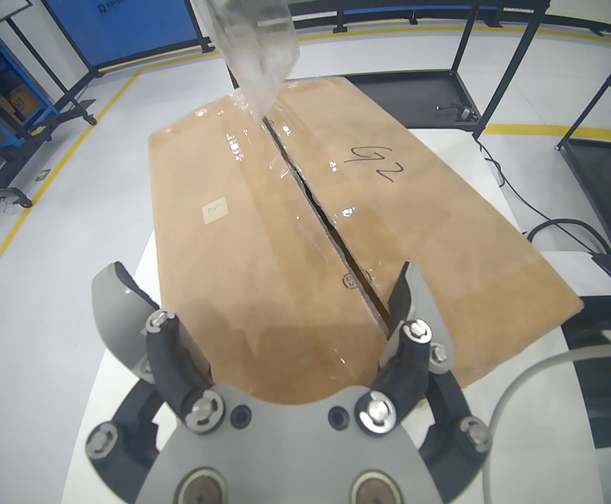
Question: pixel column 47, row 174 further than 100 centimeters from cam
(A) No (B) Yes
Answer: (B) Yes

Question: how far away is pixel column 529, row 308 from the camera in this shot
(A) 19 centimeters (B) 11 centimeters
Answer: (B) 11 centimeters

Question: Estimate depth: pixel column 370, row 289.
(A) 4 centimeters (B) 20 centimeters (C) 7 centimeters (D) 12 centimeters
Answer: (D) 12 centimeters

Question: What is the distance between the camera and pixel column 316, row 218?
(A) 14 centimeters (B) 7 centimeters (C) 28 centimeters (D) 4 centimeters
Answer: (A) 14 centimeters

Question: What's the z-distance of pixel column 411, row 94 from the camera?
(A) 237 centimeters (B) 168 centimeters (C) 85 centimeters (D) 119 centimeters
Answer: (C) 85 centimeters

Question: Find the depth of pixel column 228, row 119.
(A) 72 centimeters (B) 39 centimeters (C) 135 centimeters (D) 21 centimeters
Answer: (D) 21 centimeters

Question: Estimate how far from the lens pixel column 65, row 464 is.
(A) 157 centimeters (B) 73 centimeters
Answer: (B) 73 centimeters

